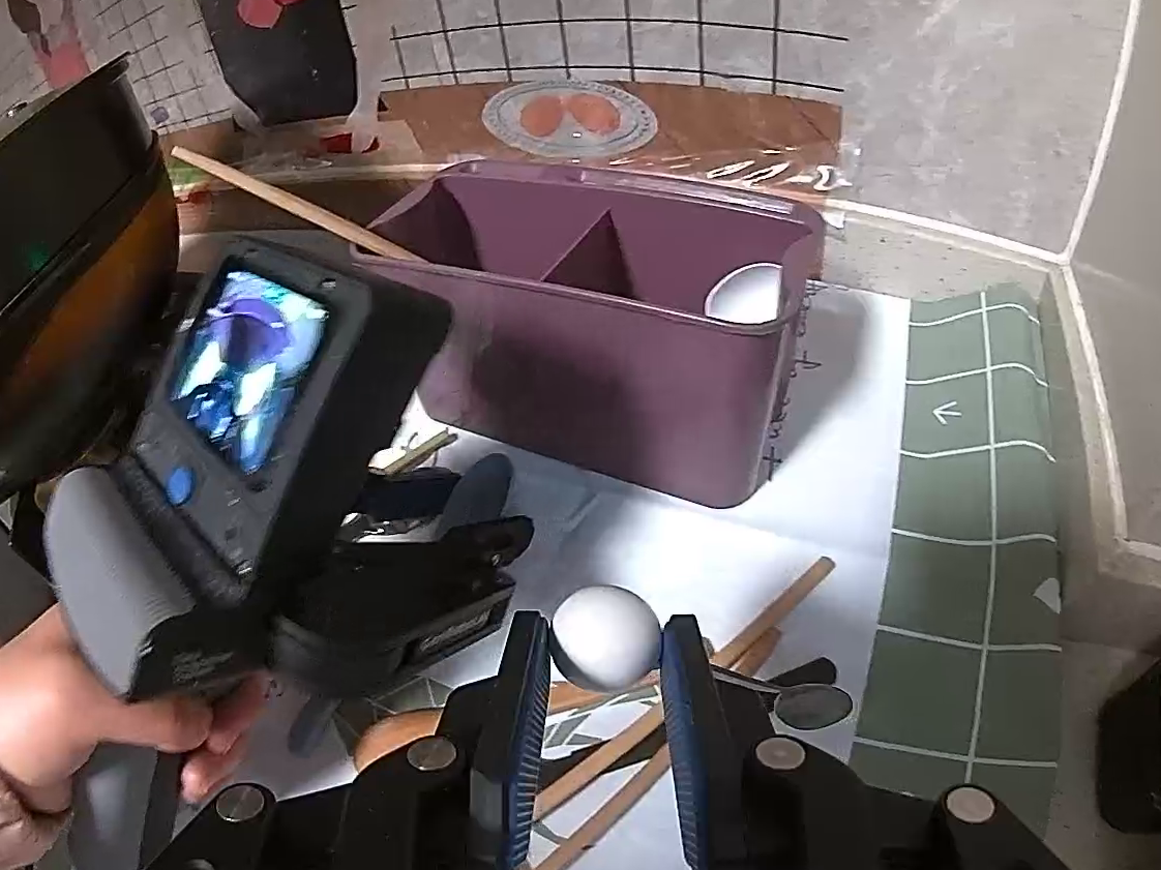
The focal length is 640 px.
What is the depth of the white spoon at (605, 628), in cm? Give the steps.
Actual span ≈ 2.1 cm
Endpoints: (602, 694), (607, 585)
Apparent span = sqrt((607 - 602)^2 + (694 - 585)^2) = 109 px
Depth = focal length * actual span / apparent span = 640 * 2.1 / 109 = 12.3 cm
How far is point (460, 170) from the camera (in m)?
0.29
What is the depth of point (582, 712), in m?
0.23
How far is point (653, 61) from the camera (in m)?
0.30
